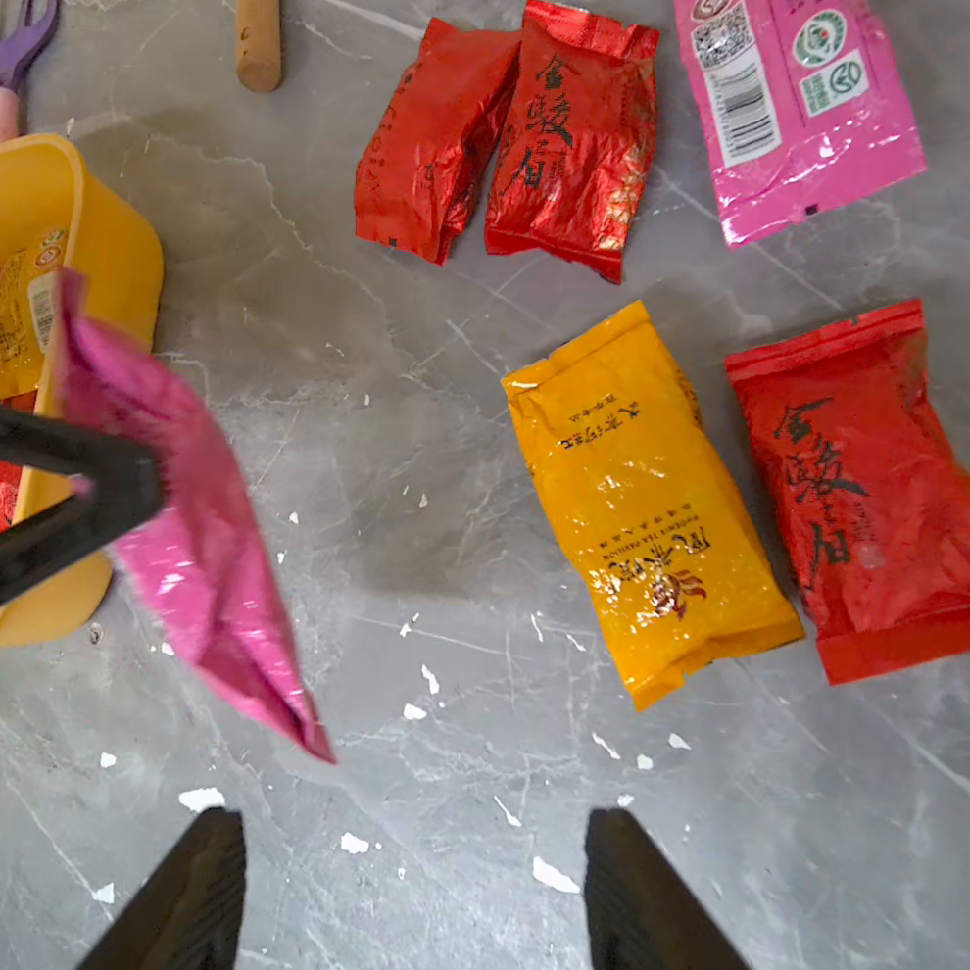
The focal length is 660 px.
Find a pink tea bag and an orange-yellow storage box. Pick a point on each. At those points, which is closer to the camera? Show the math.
Pink tea bag: at (194, 538), depth ≈ 16.7 cm
Orange-yellow storage box: at (11, 202), depth ≈ 38.1 cm
Compare the depths: 16.7 < 38.1
Closer to the camera: pink tea bag
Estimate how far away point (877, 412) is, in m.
0.18
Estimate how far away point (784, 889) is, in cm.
19.9
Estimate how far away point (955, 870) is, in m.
0.18
